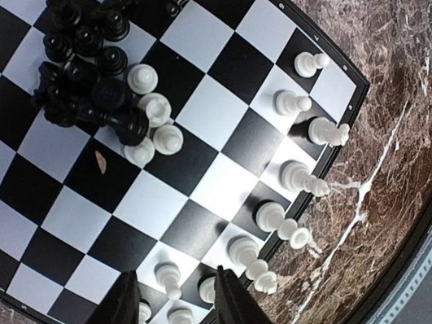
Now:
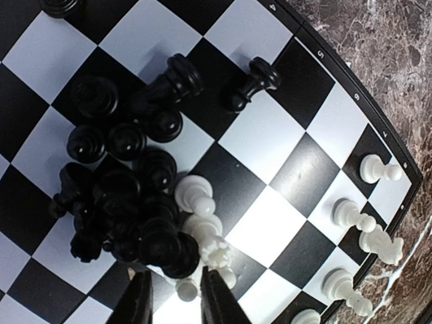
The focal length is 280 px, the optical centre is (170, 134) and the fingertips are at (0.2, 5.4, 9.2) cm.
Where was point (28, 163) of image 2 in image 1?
[15, 71]
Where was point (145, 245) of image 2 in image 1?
[96, 90]
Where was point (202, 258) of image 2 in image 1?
[149, 119]
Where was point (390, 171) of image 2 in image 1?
[318, 58]
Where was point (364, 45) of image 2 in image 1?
out of view
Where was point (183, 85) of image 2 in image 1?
out of view
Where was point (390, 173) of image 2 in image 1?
[319, 60]
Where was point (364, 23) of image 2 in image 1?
out of view
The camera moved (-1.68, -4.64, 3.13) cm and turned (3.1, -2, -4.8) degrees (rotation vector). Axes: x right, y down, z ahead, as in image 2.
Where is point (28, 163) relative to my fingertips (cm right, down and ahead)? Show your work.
In image 1: (15, 71)
Lens distortion: too large to triangulate
Depth by eye: about 10.9 cm
Right of the camera: about -6.1 cm
Down from the camera: about 1.2 cm
Offset = (right, down, depth) - fingertips = (-6.1, 1.2, 10.9) - (0.2, 5.4, 9.2) = (-6.3, -4.2, 1.7) cm
Between the fingers? no
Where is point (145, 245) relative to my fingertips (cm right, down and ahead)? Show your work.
In image 1: (96, 90)
Lens distortion: small
Corrected for the turn = (96, 90) rotated by (-3.1, 2, 4.8) degrees = (110, 100)
Shift in y = 100 - 245 = -145 px
Pixels from centre = 100 - 134 = -34 px
Depth = (focal length * move down - pixels from centre * move ahead) / shift = (280 * (-4.64) - (-34) * 3.13) / (-145) = (-1299.2 - (-106.42)) / (-145) = -1192.78 / (-145) = 8.2 cm
Right of the camera: about -0.8 cm
Down from the camera: about 3.4 cm
Offset = (right, down, depth) - fingertips = (-0.8, 3.4, 8.2) - (0.2, 5.4, 9.2) = (-1.0, -2.0, -1.0) cm
Between the fingers? no
